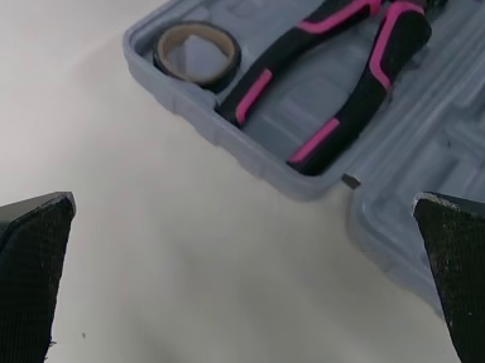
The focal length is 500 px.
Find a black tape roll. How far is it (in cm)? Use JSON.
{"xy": [172, 38], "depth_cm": 24.6}
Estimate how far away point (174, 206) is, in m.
0.207
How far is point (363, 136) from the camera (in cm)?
21.8
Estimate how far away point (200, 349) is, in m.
0.177
